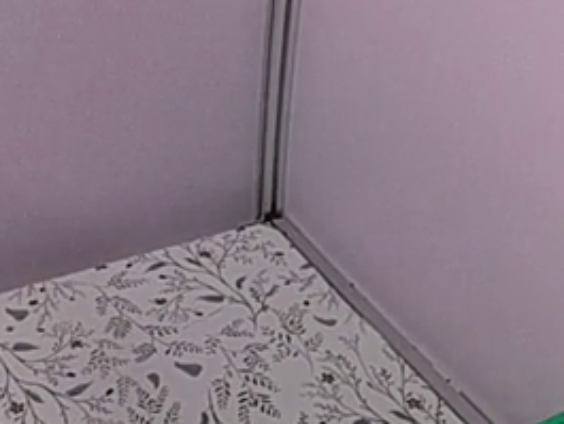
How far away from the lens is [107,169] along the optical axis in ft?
2.960

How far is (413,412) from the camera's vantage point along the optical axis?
0.689 m

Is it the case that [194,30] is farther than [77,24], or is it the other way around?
[194,30]

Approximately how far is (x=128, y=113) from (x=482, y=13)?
0.459m

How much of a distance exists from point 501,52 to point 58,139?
0.525 m

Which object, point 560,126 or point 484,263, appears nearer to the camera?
point 560,126

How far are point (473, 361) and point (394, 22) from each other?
0.354 metres

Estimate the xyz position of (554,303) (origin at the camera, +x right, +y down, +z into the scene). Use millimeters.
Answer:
(233, 77, 589)

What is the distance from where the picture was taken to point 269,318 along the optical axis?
2.664 ft

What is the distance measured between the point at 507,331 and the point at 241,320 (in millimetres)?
300

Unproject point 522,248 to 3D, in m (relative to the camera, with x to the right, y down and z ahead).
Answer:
(0.210, 0.030, 0.612)

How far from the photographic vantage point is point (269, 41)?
36.23 inches

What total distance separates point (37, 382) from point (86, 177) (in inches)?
11.08

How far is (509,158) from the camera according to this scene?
60.7 cm

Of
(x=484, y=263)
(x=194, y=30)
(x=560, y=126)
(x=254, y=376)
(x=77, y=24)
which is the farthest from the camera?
(x=194, y=30)

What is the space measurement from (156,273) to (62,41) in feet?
0.974

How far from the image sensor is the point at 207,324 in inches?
31.47

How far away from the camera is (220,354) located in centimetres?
75.8

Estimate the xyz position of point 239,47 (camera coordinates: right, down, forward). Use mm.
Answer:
(-58, -207, 910)

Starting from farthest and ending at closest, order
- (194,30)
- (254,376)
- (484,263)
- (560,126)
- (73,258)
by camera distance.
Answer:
1. (73,258)
2. (194,30)
3. (254,376)
4. (484,263)
5. (560,126)

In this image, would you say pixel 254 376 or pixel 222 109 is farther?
pixel 222 109

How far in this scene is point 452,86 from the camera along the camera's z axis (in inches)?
25.89

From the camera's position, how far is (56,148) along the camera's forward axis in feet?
2.806
